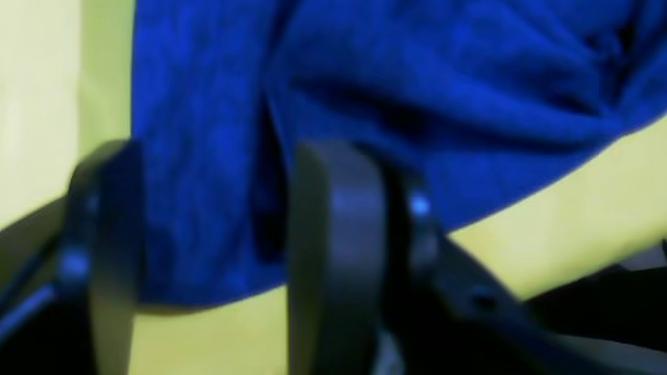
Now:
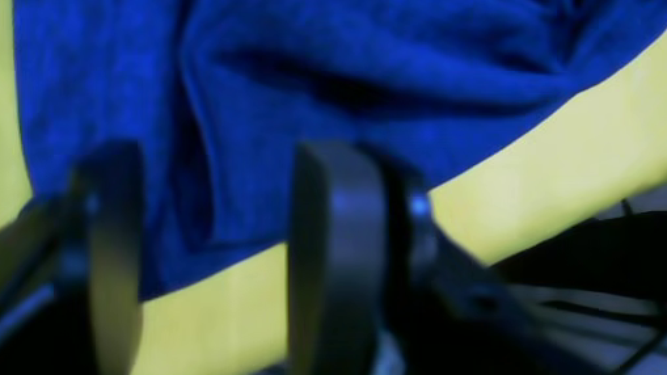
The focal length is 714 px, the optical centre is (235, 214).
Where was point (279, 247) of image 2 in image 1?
hidden
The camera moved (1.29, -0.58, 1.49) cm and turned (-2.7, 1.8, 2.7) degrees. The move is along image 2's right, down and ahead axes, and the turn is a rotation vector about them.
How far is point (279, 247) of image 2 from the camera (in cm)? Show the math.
Match in image 1: hidden, so can't triangulate
Depth ≈ 18.5 cm
